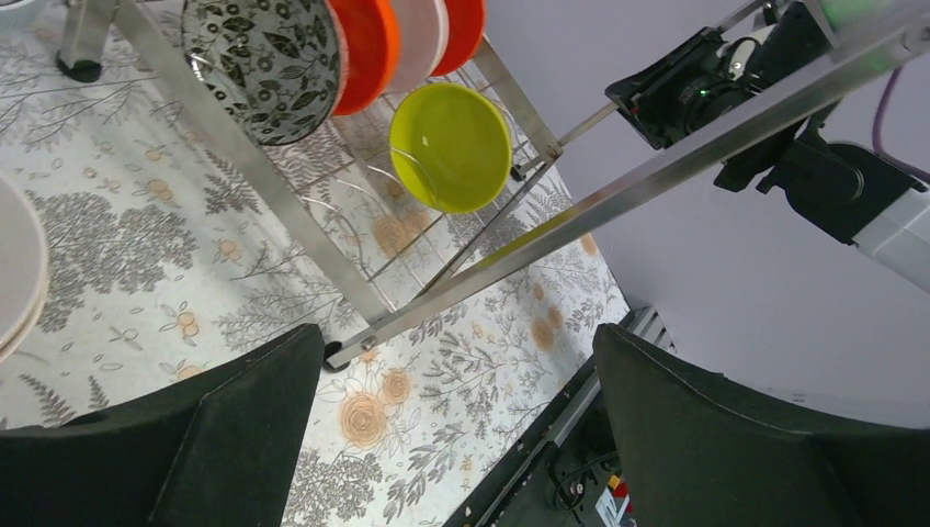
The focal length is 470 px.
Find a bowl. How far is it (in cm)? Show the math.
Location: (450, 134)
Edges: (450, 83), (450, 212)
Apparent span = 212 − 83 = 129 px
Actual span ≈ 10.8 cm
Depth = focal length × actual span / apparent span = 470 × 10.8 / 129 = 39.3 cm
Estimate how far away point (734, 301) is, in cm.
71.5
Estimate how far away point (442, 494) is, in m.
0.388
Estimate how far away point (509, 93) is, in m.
0.583
